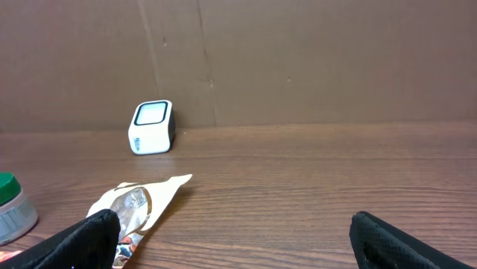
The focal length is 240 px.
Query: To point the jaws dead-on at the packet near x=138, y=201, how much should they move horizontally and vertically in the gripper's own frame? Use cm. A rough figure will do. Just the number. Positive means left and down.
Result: 14, 15
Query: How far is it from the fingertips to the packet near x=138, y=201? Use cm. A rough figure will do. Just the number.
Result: 28
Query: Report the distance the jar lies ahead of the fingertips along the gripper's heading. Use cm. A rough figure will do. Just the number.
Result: 19
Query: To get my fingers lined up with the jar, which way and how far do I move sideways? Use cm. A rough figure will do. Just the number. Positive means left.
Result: 31
